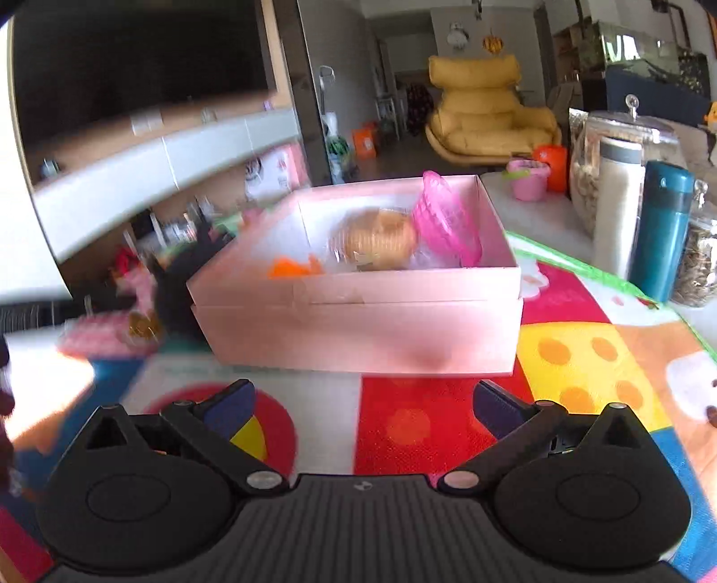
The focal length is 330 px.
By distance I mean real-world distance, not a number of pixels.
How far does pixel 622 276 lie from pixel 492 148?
4.438ft

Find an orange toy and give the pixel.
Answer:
(296, 267)

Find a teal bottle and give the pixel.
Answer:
[663, 233]

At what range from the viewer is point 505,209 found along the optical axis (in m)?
0.734

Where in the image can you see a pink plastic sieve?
(444, 224)

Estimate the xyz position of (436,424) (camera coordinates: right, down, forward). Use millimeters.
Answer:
(38, 63, 163)

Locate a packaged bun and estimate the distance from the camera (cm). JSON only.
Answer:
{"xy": [377, 237], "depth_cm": 24.6}

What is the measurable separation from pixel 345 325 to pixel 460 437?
85 millimetres

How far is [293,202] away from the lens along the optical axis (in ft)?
1.098

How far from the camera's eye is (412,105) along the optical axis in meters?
3.405

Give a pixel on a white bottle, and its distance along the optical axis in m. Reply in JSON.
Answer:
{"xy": [616, 197], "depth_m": 0.339}

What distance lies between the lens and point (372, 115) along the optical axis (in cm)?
438.6

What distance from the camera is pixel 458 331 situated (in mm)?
170

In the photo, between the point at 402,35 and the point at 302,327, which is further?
the point at 402,35

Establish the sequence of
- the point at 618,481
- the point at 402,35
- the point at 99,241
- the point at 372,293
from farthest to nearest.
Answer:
the point at 402,35, the point at 99,241, the point at 372,293, the point at 618,481

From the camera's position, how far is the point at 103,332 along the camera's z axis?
0.994 ft

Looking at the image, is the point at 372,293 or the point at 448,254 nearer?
the point at 372,293

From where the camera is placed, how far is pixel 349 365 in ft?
0.655

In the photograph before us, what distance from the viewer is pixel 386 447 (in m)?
0.157

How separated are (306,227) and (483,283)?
245 mm

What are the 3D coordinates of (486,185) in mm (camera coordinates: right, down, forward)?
(368, -348, 899)

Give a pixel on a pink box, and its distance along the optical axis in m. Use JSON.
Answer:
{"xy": [359, 327], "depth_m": 0.182}

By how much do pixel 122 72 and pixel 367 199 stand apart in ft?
4.225
